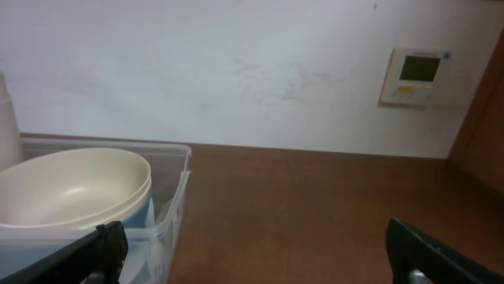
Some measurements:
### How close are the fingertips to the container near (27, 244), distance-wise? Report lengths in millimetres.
Estimated at 233 millimetres.

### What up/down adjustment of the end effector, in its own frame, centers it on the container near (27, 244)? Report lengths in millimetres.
Move 99 millimetres down.

